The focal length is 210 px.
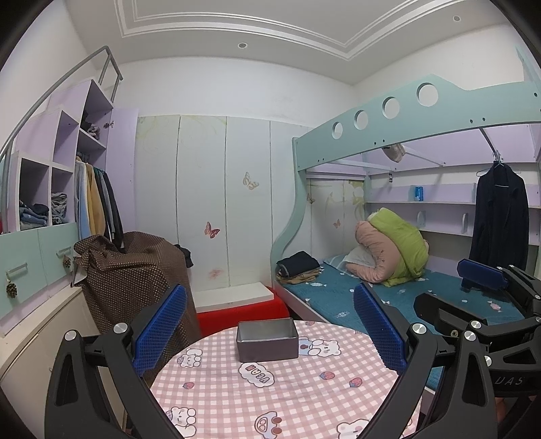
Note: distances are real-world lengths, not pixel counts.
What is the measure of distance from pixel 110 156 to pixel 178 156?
580mm

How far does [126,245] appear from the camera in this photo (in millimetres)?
1253

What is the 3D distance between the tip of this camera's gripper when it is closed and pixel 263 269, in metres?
1.761

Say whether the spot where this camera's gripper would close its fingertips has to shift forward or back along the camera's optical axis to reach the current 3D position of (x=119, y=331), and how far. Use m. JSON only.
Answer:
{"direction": "back", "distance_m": 0.073}

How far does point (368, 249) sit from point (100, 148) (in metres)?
2.304

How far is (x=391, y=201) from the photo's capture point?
1.848 metres

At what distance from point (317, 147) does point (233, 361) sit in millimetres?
1500

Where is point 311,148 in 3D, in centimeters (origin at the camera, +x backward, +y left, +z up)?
(-158.5, -32.5, 62.3)

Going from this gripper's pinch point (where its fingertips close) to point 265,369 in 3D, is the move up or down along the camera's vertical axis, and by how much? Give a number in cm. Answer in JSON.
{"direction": "down", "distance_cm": 29.4}

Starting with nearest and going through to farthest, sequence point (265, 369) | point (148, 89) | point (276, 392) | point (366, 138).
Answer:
point (276, 392) < point (265, 369) < point (366, 138) < point (148, 89)

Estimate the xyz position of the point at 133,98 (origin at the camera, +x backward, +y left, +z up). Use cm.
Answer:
(-127.7, 121.4, 112.4)

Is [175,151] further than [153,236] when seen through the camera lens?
Yes

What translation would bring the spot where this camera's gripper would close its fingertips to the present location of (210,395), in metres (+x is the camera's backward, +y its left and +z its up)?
(-0.180, 0.124, -0.311)

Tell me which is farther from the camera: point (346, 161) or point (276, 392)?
point (346, 161)

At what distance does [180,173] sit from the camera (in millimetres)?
1524

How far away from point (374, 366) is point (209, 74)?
2256 mm

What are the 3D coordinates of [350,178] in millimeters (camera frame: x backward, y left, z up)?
(-2110, -847, 515)

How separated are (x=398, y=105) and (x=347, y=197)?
1329 mm

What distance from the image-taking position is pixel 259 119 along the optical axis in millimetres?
1745

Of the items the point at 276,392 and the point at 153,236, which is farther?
the point at 153,236

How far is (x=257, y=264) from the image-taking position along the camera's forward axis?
5.988ft

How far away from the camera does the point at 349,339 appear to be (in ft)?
1.581

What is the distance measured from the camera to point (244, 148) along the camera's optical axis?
170.6cm

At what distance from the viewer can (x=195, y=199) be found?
5.210ft

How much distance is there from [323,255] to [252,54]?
2206 millimetres

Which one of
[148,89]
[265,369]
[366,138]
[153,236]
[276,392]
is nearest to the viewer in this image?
[276,392]

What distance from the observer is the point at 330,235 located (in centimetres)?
208.1
